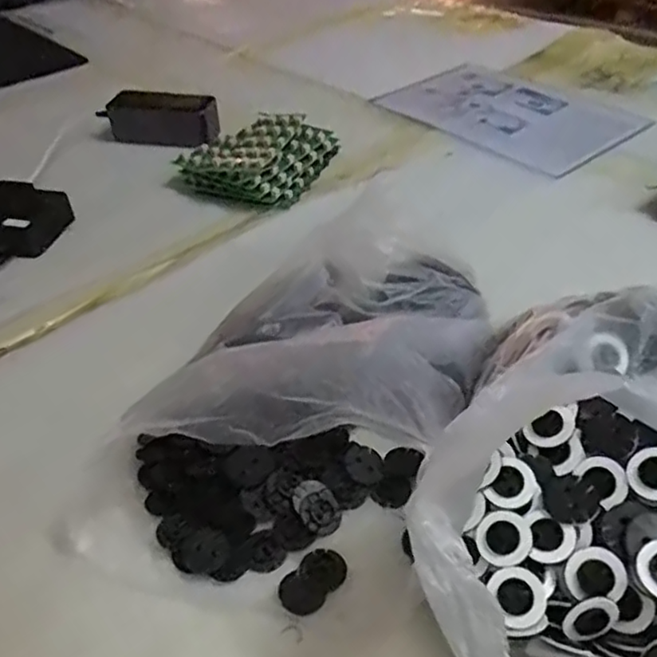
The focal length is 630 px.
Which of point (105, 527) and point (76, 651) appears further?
point (105, 527)

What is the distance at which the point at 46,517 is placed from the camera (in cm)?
40.5

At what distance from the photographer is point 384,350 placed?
1.149 feet

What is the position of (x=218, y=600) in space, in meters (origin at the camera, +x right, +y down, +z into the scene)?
(-0.062, 0.155, 0.359)

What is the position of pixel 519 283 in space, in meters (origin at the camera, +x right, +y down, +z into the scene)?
(0.171, -0.040, 0.564)

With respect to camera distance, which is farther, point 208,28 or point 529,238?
point 208,28

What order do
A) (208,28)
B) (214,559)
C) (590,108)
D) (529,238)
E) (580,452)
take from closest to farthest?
(580,452) → (214,559) → (529,238) → (590,108) → (208,28)

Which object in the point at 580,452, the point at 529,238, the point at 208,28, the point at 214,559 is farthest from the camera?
the point at 208,28

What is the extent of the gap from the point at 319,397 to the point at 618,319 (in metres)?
0.172

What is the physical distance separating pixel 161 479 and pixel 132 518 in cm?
2.9

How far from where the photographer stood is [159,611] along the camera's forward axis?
1.176 ft

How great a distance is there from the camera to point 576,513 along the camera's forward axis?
31.4 centimetres

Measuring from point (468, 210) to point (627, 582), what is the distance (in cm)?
42.4

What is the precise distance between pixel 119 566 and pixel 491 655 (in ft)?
0.740

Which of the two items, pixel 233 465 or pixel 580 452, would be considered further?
pixel 233 465

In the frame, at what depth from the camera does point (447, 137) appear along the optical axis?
0.774m

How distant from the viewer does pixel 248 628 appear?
0.347 meters

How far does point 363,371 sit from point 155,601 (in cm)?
18.1

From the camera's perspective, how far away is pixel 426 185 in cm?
67.6

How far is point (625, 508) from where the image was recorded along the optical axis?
12.20 inches

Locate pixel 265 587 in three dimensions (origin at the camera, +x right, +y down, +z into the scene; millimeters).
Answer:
(-36, 148, 361)

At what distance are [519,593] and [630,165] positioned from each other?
0.573m

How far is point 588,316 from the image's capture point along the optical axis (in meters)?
0.351
